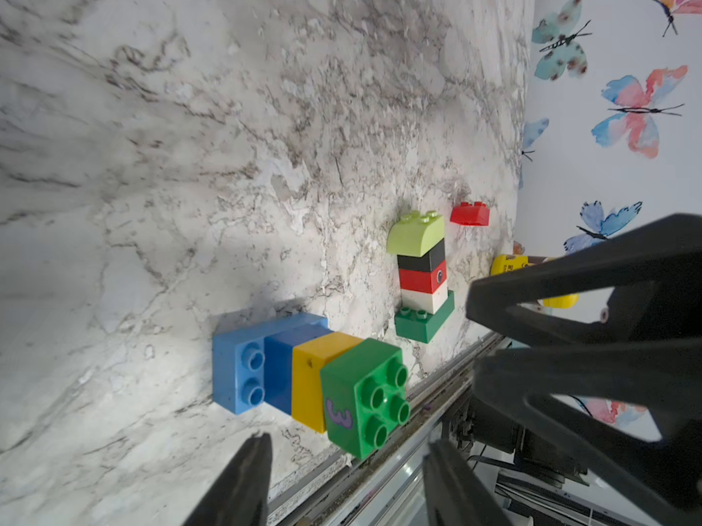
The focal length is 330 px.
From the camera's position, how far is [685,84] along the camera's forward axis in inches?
23.37

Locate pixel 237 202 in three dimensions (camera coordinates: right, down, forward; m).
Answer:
(-0.057, -0.028, 0.166)

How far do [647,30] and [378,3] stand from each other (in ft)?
2.208

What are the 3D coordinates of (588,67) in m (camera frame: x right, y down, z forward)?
(0.468, -0.362, 0.670)

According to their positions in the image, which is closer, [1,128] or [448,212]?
[1,128]

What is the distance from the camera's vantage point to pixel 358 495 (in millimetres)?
280

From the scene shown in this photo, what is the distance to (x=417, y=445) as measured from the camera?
1.190 feet

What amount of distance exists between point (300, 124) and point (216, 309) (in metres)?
0.109

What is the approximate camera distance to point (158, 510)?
14.8cm

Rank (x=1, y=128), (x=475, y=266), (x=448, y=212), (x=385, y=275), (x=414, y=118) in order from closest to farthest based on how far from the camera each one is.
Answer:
(x=1, y=128), (x=385, y=275), (x=414, y=118), (x=448, y=212), (x=475, y=266)

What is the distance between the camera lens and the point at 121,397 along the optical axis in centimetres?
13.2

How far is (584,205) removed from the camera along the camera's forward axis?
678 millimetres

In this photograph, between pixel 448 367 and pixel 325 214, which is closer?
pixel 325 214

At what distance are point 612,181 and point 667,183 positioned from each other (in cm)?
7.9

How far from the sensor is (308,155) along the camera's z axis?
202 mm

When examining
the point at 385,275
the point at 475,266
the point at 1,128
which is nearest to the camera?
the point at 1,128

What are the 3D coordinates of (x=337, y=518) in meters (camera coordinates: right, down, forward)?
(-0.010, 0.183, 0.257)

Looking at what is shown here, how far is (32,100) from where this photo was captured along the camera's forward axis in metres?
0.104

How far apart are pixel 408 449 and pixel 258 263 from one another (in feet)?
0.873

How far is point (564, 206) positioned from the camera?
696mm

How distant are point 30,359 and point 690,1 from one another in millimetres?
952

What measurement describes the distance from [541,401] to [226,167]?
157mm

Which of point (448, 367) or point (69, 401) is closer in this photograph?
point (69, 401)
